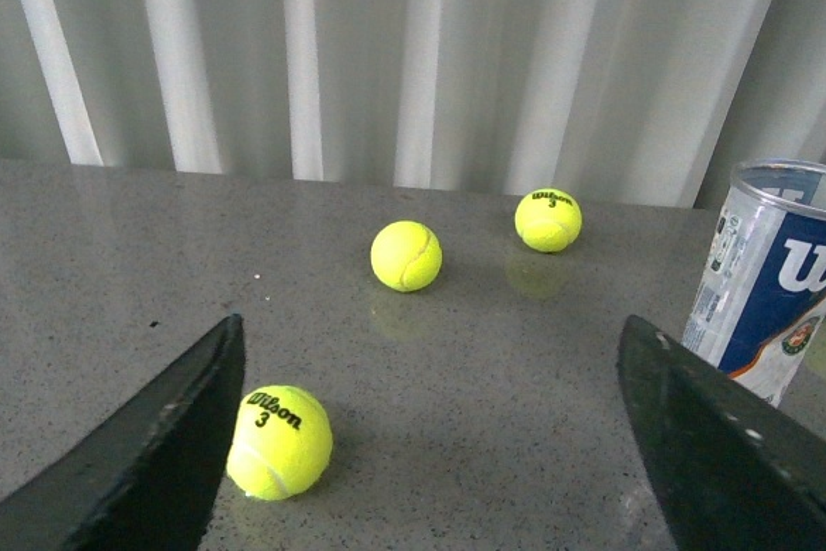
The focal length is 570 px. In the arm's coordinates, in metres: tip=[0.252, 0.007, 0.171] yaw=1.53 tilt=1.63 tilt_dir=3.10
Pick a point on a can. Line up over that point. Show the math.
Can: pixel (773, 283)
Going straight down, the gripper lands: below the image
Offset right in the image ~ 0.214 m
Offset up in the image ~ 0.178 m
Image right, in the arm's axes = (cos(yaw), sin(yaw)) = (cos(1.53), sin(1.53)) = (0.041, 0.999)
Image up, in the arm's axes = (-sin(yaw), cos(yaw)) = (-0.999, 0.041)
Move = offset right * image right + offset up * image up = 0.214 * (0.041, 0.999) + 0.178 * (-0.999, 0.041) = (-0.169, 0.221) m
New position = tip + move = (0.252, 0.007) + (-0.169, 0.221) = (0.083, 0.228) m
Distance to move = sqrt((-0.169)**2 + 0.221**2) = 0.278 m
Lined up to begin with (within 0.02 m)? 0.278 >= 0.02, so no
